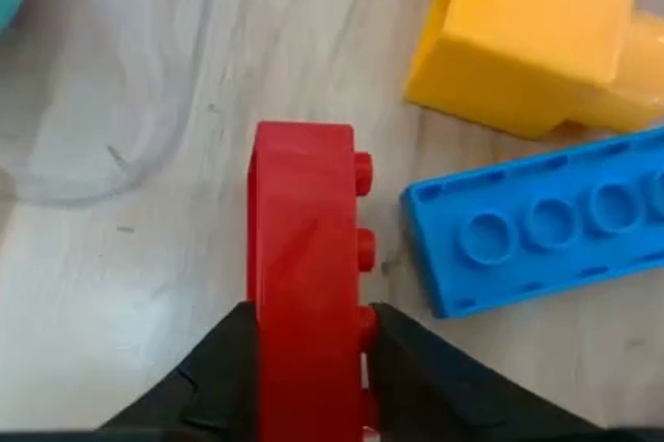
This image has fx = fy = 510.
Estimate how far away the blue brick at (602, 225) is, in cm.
11.3
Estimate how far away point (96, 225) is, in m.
0.12
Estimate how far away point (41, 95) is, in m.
0.13
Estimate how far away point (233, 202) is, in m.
0.13
